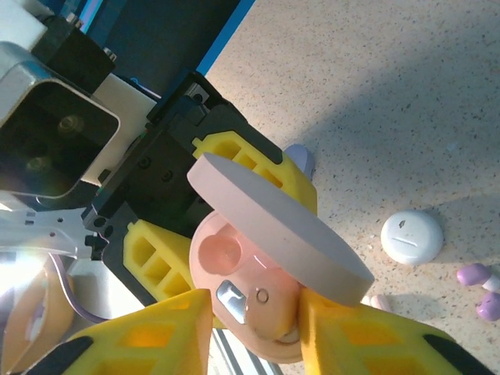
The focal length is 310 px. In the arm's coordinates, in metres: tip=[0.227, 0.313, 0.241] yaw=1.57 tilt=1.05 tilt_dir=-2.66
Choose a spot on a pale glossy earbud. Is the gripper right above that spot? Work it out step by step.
Pale glossy earbud: at (271, 306)
Going straight down, the gripper lands at: (255, 304)
Gap right in the picture ≈ 0.007 m
Gap up in the picture ≈ -0.001 m
Picture right, in the arm's axes = (cos(yaw), sin(yaw)) = (cos(1.57), sin(1.57)) = (0.001, 1.000)
Picture up, in the arm's axes = (-sin(yaw), cos(yaw)) = (-1.000, 0.001)
Move = gap right * picture right + gap up * picture up = 0.007 * (0.001, 1.000) + (-0.001) * (-1.000, 0.001) = (0.001, 0.007) m
New position = tip + move = (0.227, 0.313) + (0.001, 0.007) = (0.228, 0.320) m
Distance to move = sqrt(0.001^2 + 0.007^2) = 0.007 m
Lined up (within 0.02 m)? 0.007 < 0.02, so yes
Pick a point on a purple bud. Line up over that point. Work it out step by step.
Purple bud: at (476, 273)
Going straight down, the gripper lands at: (255, 304)
Gap right in the picture ≈ 0.043 m
Gap up in the picture ≈ 0.028 m
Picture right, in the arm's axes = (cos(yaw), sin(yaw)) = (cos(1.57), sin(1.57)) = (0.001, 1.000)
Picture up, in the arm's axes = (-sin(yaw), cos(yaw)) = (-1.000, 0.001)
Move = gap right * picture right + gap up * picture up = 0.043 * (0.001, 1.000) + 0.028 * (-1.000, 0.001) = (-0.028, 0.043) m
New position = tip + move = (0.227, 0.313) + (-0.028, 0.043) = (0.199, 0.356) m
Distance to move = sqrt((-0.028)^2 + 0.043^2) = 0.051 m
Lined up before moving (within 0.02 m)? 0.051 >= 0.02, so no
